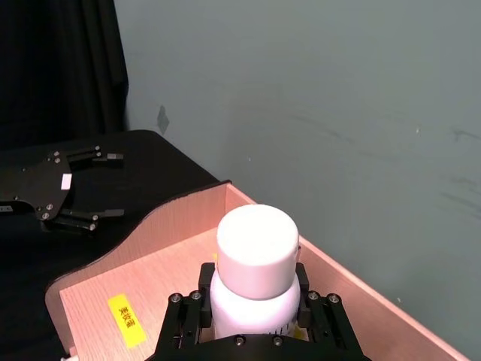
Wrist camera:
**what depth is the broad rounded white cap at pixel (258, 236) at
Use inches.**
5 inches

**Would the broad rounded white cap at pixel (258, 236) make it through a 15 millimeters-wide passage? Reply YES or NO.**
NO

